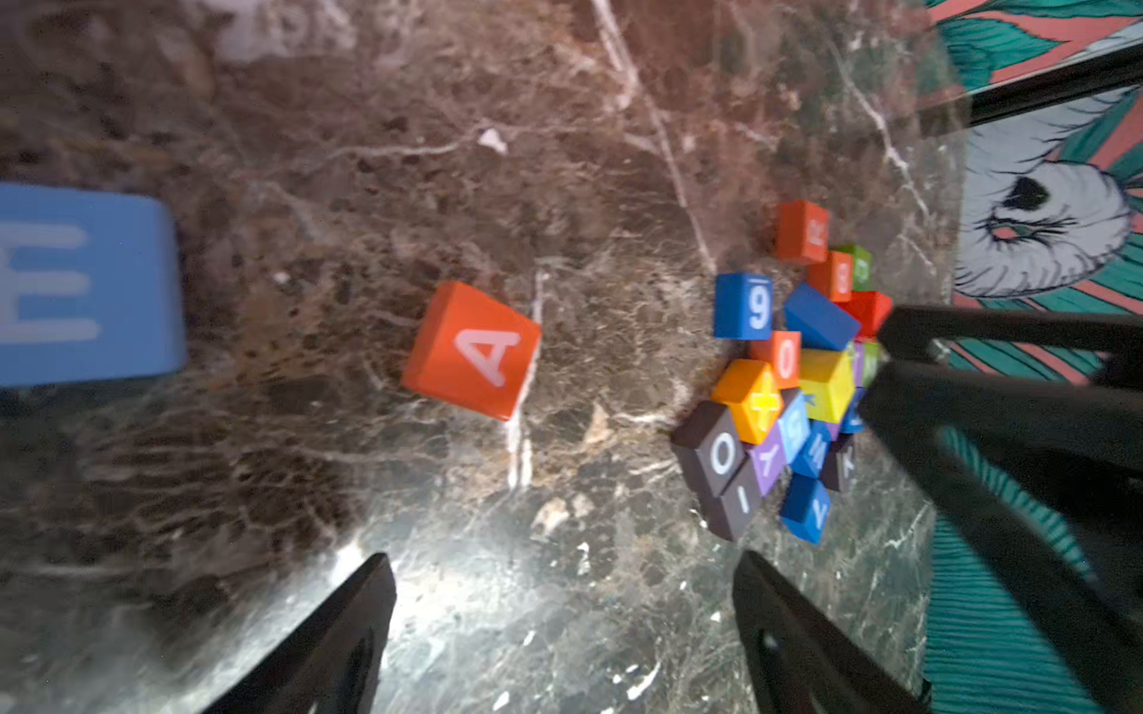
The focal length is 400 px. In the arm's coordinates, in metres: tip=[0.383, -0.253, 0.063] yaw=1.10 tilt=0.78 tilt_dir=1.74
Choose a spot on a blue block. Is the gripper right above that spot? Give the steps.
Blue block: pixel (89, 254)
Spot straight below the gripper: (477, 510)
Offset right in the image ≈ -0.079 m
Offset up in the image ≈ 0.067 m
Image right, in the arm's axes = (cos(yaw), sin(yaw)) = (cos(1.10), sin(1.10)) = (0.454, 0.891)
Image up, in the arm's axes = (-sin(yaw), cos(yaw)) = (-0.891, 0.454)
Move = offset right × image right + offset up × image up = -0.079 × (0.454, 0.891) + 0.067 × (-0.891, 0.454) = (-0.096, -0.040) m
New position = tip + move = (0.383, -0.253) + (-0.096, -0.040) = (0.287, -0.293) m
Distance to move = √((-0.096)² + (-0.040)²) = 0.104 m
Lined up (within 0.02 m)? 0.104 ≥ 0.02, so no
